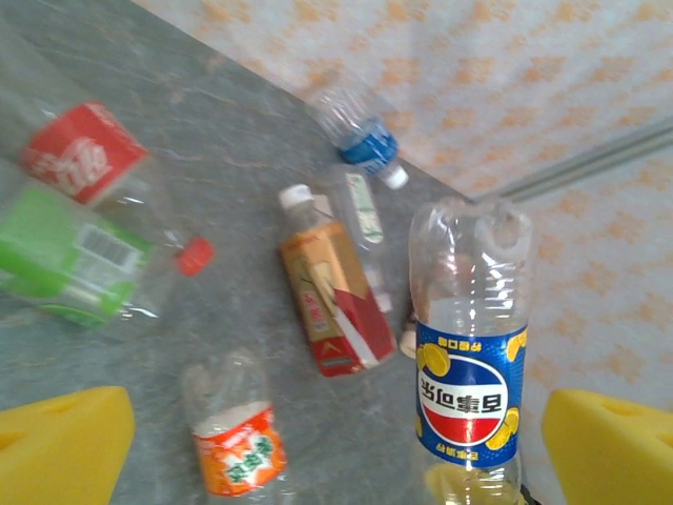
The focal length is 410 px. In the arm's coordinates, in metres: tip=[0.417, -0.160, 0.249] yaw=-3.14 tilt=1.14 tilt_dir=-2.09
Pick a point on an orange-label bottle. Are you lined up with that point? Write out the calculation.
Orange-label bottle: at (238, 442)
Where the gripper would land if lowered vertically: (45, 437)
Error right in the picture: about 0.094 m
Error up in the picture: about -0.001 m
Picture right, in the arm's axes = (cos(yaw), sin(yaw)) = (cos(-3.14), sin(-3.14)) = (-1.000, -0.002)
Picture up, in the arm's axes = (-sin(yaw), cos(yaw)) = (0.002, -1.000)
Move = error right * picture right + error up * picture up = 0.094 * (-1.000, -0.002) + (-0.001) * (0.002, -1.000) = (-0.094, 0.001) m
New position = tip + move = (0.417, -0.160) + (-0.094, 0.001) = (0.323, -0.159) m
Length of the move = sqrt((-0.094)^2 + 0.001^2) = 0.094 m
Lined up (within 0.02 m)? 0.094 >= 0.02, so no
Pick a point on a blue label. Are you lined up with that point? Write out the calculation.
Blue label: at (469, 358)
Where the gripper would land if lowered vertically: (45, 437)
Error right in the picture: about 0.123 m
Error up in the picture: about 0.034 m
Picture right, in the arm's axes = (cos(yaw), sin(yaw)) = (cos(-3.14), sin(-3.14)) = (-1.000, -0.002)
Picture up, in the arm's axes = (-sin(yaw), cos(yaw)) = (0.002, -1.000)
Move = error right * picture right + error up * picture up = 0.123 * (-1.000, -0.002) + 0.034 * (0.002, -1.000) = (-0.123, -0.034) m
New position = tip + move = (0.417, -0.160) + (-0.123, -0.034) = (0.294, -0.194) m
Length of the move = sqrt((-0.123)^2 + (-0.034)^2) = 0.128 m
Lined up (within 0.02 m)? 0.128 >= 0.02, so no
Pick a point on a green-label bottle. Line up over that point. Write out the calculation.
Green-label bottle: at (68, 253)
Where the gripper would land if lowered vertically: (45, 437)
Error right in the picture: about -0.028 m, after correcting for the viewing angle (in raw pixels, the point is right of the landing spot)
Error up in the picture: about 0.090 m
Picture right, in the arm's axes = (cos(yaw), sin(yaw)) = (cos(-3.14), sin(-3.14)) = (-1.000, -0.002)
Picture up, in the arm's axes = (-sin(yaw), cos(yaw)) = (0.002, -1.000)
Move = error right * picture right + error up * picture up = -0.028 * (-1.000, -0.002) + 0.090 * (0.002, -1.000) = (0.028, -0.090) m
New position = tip + move = (0.417, -0.160) + (0.028, -0.090) = (0.445, -0.250) m
Length of the move = sqrt(0.028^2 + (-0.090)^2) = 0.094 m
Lined up already (within 0.02 m)? 0.094 >= 0.02, so no
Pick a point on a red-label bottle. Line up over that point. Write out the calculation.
Red-label bottle: at (79, 153)
Where the gripper would land if lowered vertically: (45, 437)
Error right in the picture: about -0.039 m, after correcting for the viewing angle (in raw pixels, the point is right of the landing spot)
Error up in the picture: about 0.152 m
Picture right, in the arm's axes = (cos(yaw), sin(yaw)) = (cos(-3.14), sin(-3.14)) = (-1.000, -0.002)
Picture up, in the arm's axes = (-sin(yaw), cos(yaw)) = (0.002, -1.000)
Move = error right * picture right + error up * picture up = -0.039 * (-1.000, -0.002) + 0.152 * (0.002, -1.000) = (0.039, -0.152) m
New position = tip + move = (0.417, -0.160) + (0.039, -0.152) = (0.456, -0.312) m
Length of the move = sqrt(0.039^2 + (-0.152)^2) = 0.157 m
Lined up already (within 0.02 m)? 0.157 >= 0.02, so no
